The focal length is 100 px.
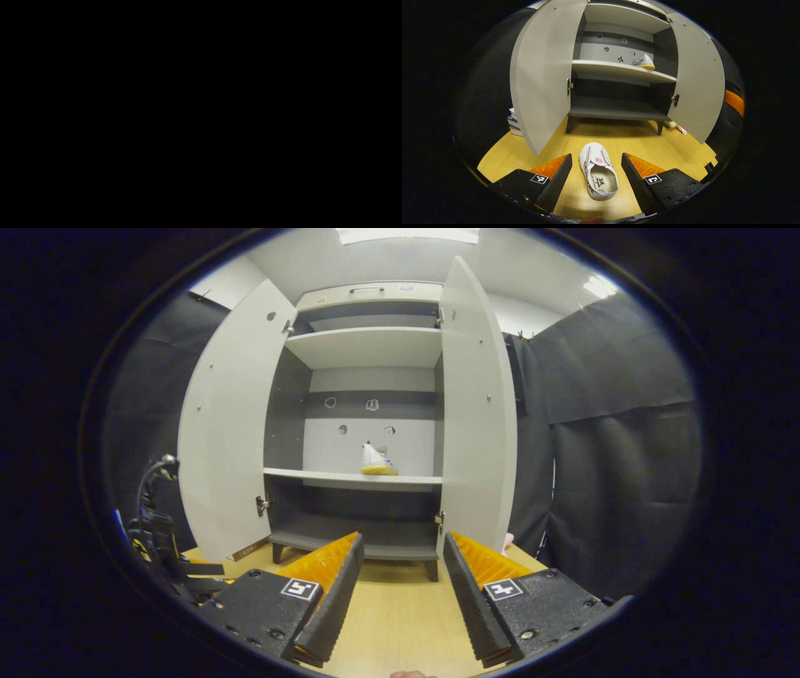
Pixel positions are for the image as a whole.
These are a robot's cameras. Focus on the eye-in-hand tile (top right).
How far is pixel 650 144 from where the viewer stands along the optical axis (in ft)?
1.300

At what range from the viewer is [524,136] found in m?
0.140

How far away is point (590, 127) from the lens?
1.694ft

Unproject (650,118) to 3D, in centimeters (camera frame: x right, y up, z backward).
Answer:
(21.5, -2.3, -39.2)

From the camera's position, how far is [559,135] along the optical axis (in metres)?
0.425

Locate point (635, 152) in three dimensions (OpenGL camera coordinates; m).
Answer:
(0.143, -0.178, -0.359)

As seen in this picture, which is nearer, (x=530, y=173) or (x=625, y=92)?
(x=530, y=173)

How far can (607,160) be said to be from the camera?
25.4 centimetres

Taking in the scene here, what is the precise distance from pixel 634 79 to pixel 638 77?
0.324ft

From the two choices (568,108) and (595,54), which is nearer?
(568,108)

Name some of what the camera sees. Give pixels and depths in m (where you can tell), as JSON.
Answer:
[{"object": "wooden floor", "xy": [619, 139], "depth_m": 0.431}, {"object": "white shoe", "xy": [598, 171]}, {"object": "bottom shelf", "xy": [616, 108], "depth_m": 0.458}]

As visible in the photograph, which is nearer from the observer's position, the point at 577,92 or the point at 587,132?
the point at 587,132

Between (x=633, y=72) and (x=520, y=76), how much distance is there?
1.299ft

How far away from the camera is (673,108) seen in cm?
36.7

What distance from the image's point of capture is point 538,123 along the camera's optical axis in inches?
7.04

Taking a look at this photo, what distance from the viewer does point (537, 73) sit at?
14.5 cm

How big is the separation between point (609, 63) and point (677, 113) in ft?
1.218

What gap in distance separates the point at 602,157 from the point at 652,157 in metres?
0.215
